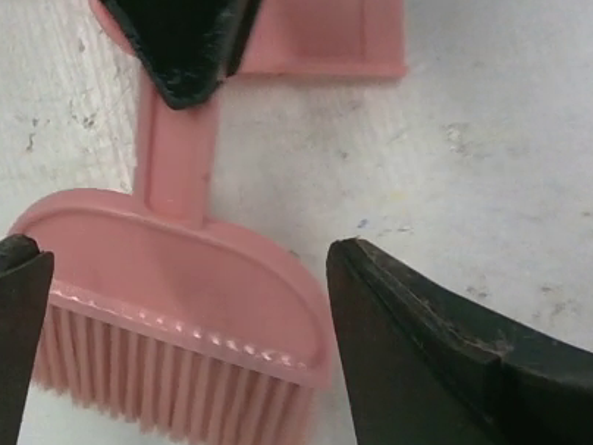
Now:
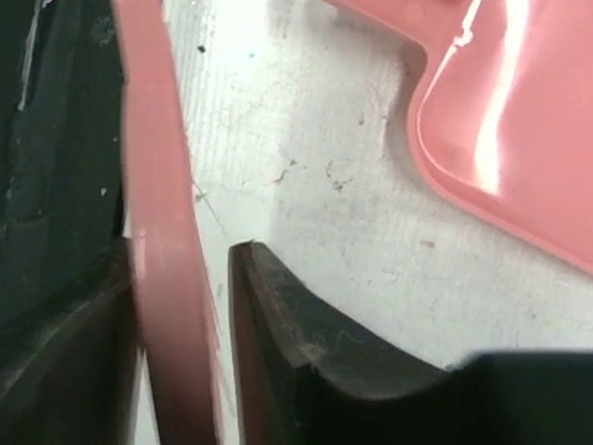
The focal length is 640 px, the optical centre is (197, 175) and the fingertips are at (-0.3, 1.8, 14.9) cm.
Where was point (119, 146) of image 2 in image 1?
out of view
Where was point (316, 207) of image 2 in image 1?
[77, 156]
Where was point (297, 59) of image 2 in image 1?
out of view
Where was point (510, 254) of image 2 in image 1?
[288, 104]
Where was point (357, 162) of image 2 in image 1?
[96, 88]
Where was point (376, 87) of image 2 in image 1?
[80, 5]
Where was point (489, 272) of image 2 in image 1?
[277, 132]
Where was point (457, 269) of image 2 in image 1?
[244, 146]
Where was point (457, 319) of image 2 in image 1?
[272, 199]
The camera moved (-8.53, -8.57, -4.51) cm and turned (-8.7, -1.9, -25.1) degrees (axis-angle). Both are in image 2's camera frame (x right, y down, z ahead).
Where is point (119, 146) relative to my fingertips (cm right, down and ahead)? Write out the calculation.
In image 1: out of view, so can't triangulate
Depth ≈ 34.2 cm
Right of the camera = (x - centre x) * depth / focal length = (119 - 197) * 34.2 / 640 = -4.2 cm
Down from the camera = (y - centre y) * depth / focal length = (146 - 175) * 34.2 / 640 = -1.5 cm
From the fingertips = (right, down, depth) - fingertips = (-4.2, -1.5, 34.2) - (-0.3, 1.8, 14.9) = (-3.9, -3.3, 19.3) cm
Between the fingers? no
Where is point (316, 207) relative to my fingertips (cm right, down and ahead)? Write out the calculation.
In image 1: (77, 156)
Lens distortion: small
With the camera's turn undone = (77, 156) rotated by (8.7, 1.9, 25.1) degrees = (137, 15)
Parallax in y = 15 - 207 = -192 px
Pixels from centre = 15 - 175 = -160 px
Depth = (focal length * move down - pixels from centre * move ahead) / parallax = (640 * (-8.57) - (-160) * (-4.51)) / (-192) = (-5484.8 - 721.6) / (-192) = -6206.4 / (-192) = 32.3 cm
Right of the camera = (x - centre x) * depth / focal length = (316 - 197) * 32.3 / 640 = 6.0 cm
Down from the camera = (y - centre y) * depth / focal length = (207 - 175) * 32.3 / 640 = 1.6 cm
From the fingertips = (right, down, depth) - fingertips = (6.0, 1.6, 32.3) - (-0.3, 1.8, 14.9) = (6.3, -0.2, 17.4) cm
Between the fingers? no
